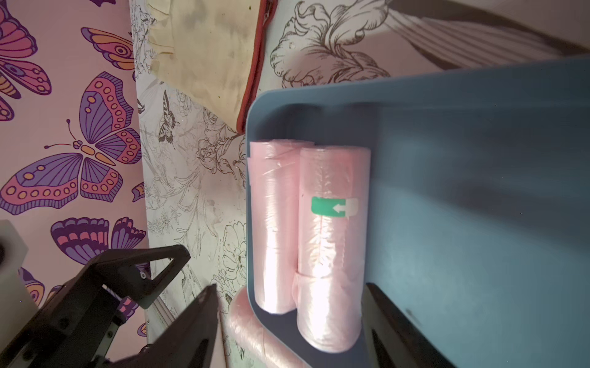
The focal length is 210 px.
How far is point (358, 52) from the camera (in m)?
0.143
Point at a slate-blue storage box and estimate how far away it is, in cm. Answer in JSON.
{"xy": [478, 190], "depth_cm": 11.2}
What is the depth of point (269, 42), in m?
0.190
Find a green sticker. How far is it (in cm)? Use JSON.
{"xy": [327, 207], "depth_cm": 12.1}
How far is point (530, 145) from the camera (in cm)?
9.8
